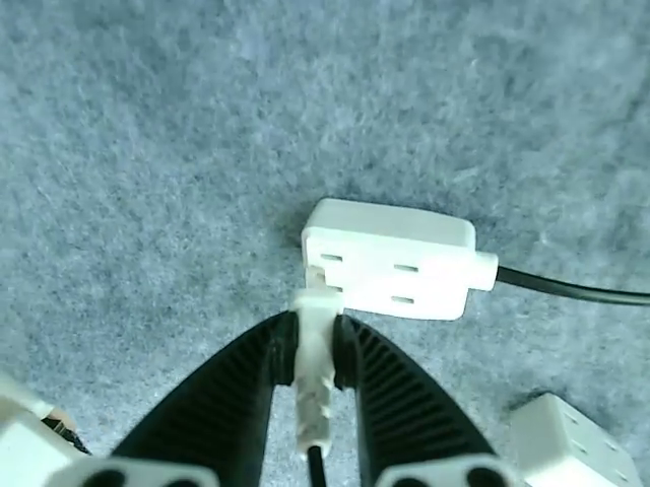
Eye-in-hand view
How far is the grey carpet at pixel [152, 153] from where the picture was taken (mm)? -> I'd say 146 mm.
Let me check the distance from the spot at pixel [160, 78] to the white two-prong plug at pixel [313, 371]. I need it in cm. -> 9.5 cm
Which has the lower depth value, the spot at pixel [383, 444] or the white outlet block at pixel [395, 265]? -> The spot at pixel [383, 444] is closer.
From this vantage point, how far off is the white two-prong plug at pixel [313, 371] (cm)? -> It's 11.9 cm away.
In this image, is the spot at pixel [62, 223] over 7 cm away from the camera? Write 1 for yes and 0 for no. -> 1
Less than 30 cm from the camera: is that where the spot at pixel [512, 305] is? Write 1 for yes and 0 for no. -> 1
